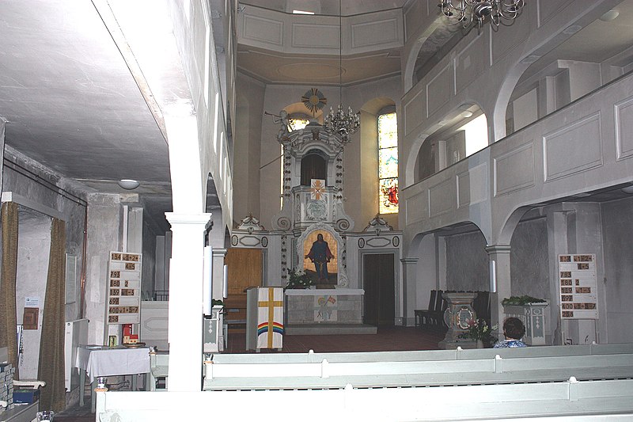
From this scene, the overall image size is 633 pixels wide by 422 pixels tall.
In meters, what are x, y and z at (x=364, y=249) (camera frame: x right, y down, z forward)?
(1.48, 1.18, 19.38)

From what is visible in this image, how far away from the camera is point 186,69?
3.58 meters

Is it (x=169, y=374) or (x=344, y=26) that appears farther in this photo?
(x=344, y=26)

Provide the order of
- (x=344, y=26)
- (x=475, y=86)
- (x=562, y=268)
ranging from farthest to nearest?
(x=344, y=26), (x=475, y=86), (x=562, y=268)

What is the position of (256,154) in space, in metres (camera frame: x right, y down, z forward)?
(-2.13, -2.00, 22.31)

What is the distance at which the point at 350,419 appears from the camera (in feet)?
13.1

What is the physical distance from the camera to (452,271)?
60.8ft

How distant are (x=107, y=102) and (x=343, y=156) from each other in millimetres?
16774

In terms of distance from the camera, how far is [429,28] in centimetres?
1666

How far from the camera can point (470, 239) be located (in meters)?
17.4

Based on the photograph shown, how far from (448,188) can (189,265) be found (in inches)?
427

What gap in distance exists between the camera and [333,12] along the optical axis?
21.8 m

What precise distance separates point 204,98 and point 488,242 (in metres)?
8.76

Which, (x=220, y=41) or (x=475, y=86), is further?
(x=475, y=86)

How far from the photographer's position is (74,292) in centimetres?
914

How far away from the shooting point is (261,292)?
12398 millimetres

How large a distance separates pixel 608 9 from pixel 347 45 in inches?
462

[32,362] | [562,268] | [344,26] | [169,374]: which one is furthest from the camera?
[344,26]

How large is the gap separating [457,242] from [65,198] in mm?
12362

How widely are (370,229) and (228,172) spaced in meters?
7.83

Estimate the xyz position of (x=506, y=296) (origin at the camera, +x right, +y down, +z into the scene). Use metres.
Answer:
(3.73, 1.67, 12.25)

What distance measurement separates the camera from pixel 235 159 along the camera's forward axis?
2170 cm

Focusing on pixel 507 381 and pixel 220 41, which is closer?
pixel 507 381
